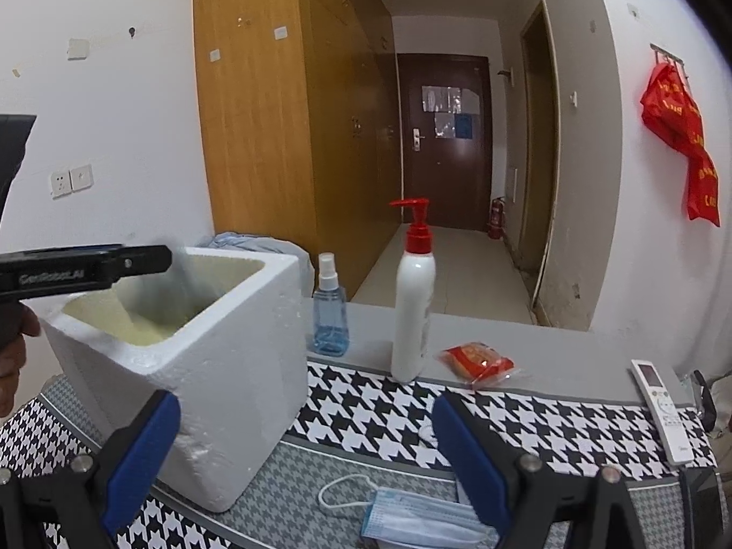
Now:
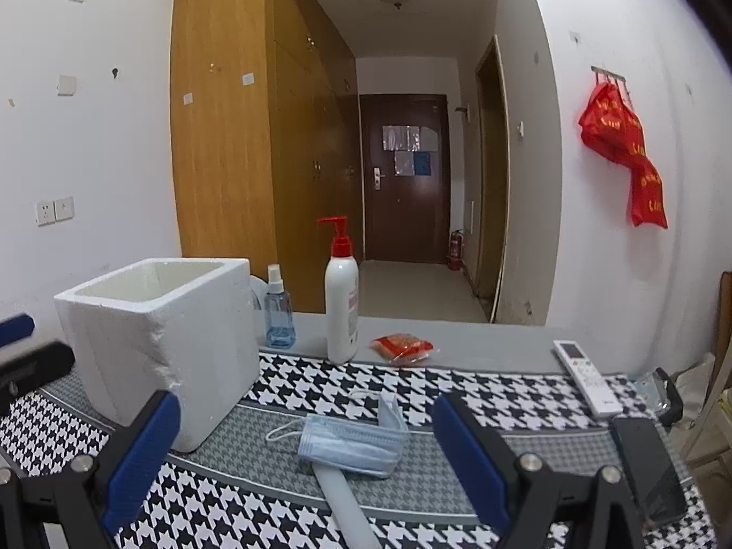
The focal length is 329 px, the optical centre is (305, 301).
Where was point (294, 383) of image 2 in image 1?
[351, 411]
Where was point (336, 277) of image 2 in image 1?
[411, 278]
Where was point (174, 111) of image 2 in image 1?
[200, 68]
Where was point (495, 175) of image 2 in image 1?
[541, 144]
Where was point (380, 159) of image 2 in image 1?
[420, 120]
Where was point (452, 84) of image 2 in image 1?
[494, 47]
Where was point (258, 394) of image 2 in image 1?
[306, 426]
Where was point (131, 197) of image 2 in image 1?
[156, 160]
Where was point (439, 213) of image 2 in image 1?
[481, 179]
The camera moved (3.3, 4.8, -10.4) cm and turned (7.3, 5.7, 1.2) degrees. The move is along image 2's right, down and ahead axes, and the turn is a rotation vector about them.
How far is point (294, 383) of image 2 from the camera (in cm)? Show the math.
Match in image 1: (351, 411)
Lens distortion: small
Without the rotation = (351, 411) rotated by (-7.3, -5.7, -1.2) degrees = (322, 458)
Parallax in y = 458 − 383 = 75 px
Pixels from centre = 458 − 301 = 157 px
Depth = (focal length × move down − pixels from centre × move ahead) / parallax = (329 × 4.8 − 157 × (-10.4)) / 75 = (1579.2 − (-1632.8)) / 75 = 3212 / 75 = 42.8 cm
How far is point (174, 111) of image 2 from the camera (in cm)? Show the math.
Match in image 1: (200, 68)
Lens distortion: too large to triangulate
Depth by eye ≈ 145.1 cm
